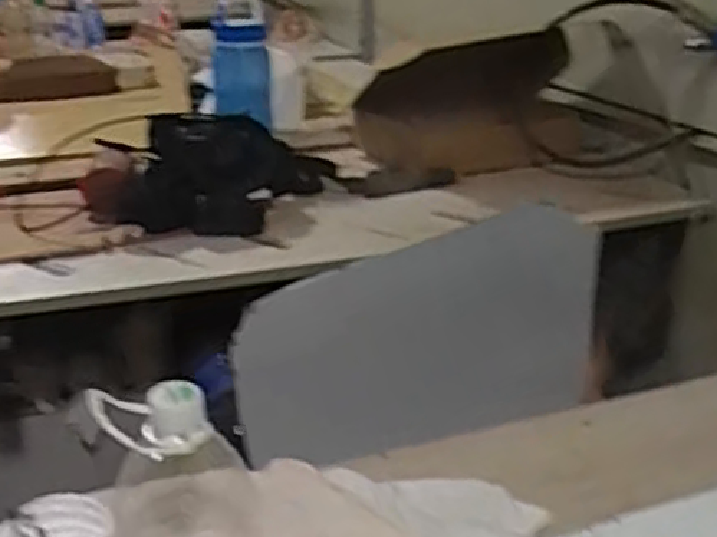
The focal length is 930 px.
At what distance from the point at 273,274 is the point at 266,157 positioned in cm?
27.9

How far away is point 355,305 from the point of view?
1.306m

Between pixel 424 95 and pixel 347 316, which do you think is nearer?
pixel 347 316

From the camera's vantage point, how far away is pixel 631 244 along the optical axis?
146.9 centimetres

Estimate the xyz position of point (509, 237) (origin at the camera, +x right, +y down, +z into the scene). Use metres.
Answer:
(0.214, -0.044, 1.321)

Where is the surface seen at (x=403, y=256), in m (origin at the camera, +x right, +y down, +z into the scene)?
(0.061, -0.017, 1.272)

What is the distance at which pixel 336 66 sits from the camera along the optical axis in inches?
108.64

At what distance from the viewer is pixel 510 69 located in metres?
1.626

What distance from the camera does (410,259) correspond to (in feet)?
4.204

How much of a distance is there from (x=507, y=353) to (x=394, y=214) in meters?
0.292

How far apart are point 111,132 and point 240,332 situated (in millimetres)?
484

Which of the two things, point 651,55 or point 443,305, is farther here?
point 651,55

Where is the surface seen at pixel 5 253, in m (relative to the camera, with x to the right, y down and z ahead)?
(-0.499, -0.021, 1.295)

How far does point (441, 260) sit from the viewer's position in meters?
1.305

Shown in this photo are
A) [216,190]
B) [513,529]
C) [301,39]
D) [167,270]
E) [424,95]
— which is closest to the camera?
[513,529]

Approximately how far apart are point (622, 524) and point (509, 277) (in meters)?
0.716

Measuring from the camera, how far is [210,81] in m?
1.688

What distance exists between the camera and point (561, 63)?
5.493ft

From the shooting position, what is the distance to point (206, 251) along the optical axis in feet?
4.252

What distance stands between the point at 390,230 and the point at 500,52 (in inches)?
16.72

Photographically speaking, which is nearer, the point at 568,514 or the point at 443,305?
the point at 568,514

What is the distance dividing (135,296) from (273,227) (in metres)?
0.256

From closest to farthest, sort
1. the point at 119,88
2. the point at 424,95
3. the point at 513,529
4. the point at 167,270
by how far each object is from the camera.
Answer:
the point at 513,529
the point at 167,270
the point at 424,95
the point at 119,88
